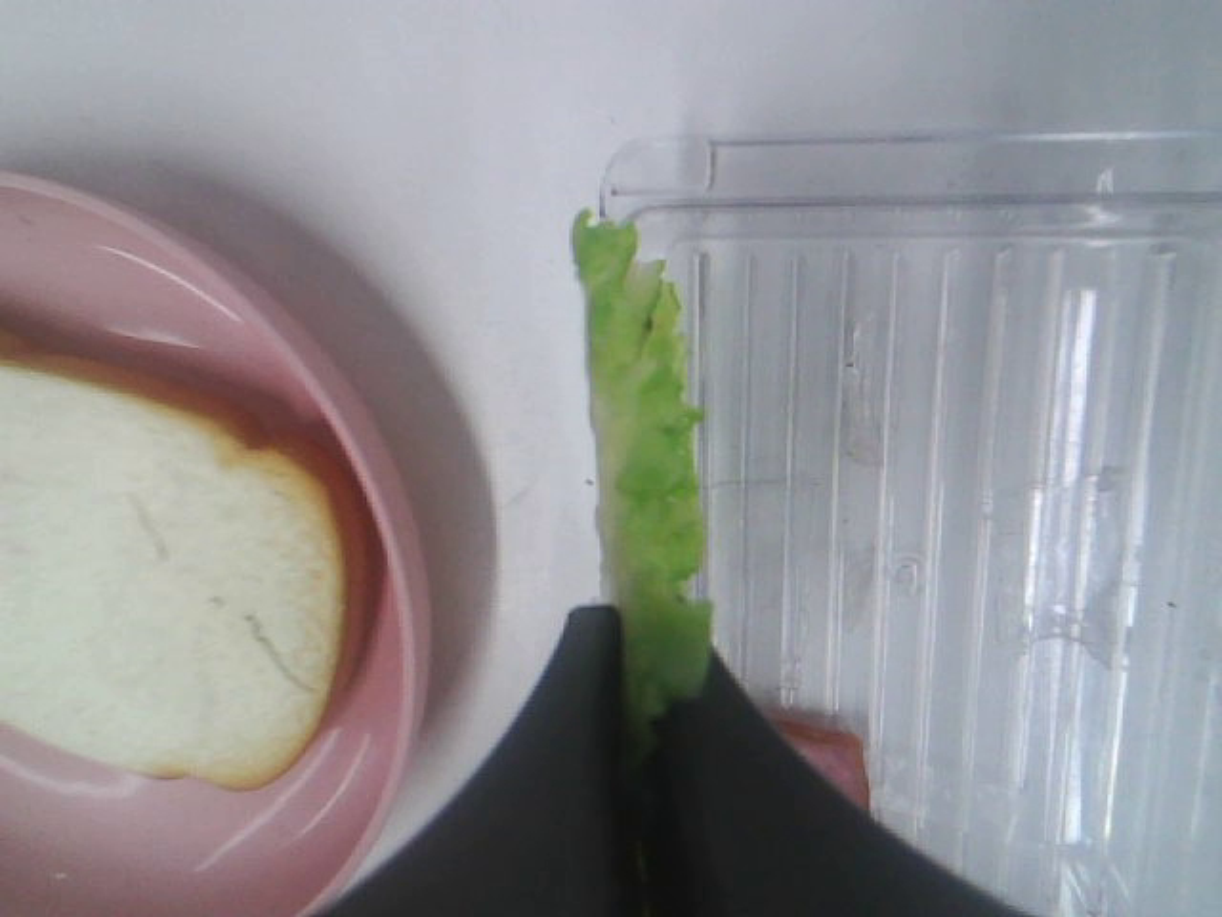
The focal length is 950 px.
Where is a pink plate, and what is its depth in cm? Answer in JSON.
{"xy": [100, 839], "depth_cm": 27.8}
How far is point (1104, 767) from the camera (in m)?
0.237
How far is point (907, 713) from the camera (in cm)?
24.4
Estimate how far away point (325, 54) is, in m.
0.232
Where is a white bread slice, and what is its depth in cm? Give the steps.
Position in the image: (176, 574)
Edges: (174, 388), (174, 776)
Size in pixels = 776 - 388 = 388 px
Real size ≈ 10.0 cm
Depth = focal length · real size / size in pixels = 950 · 10.0 / 388 = 24.5 cm
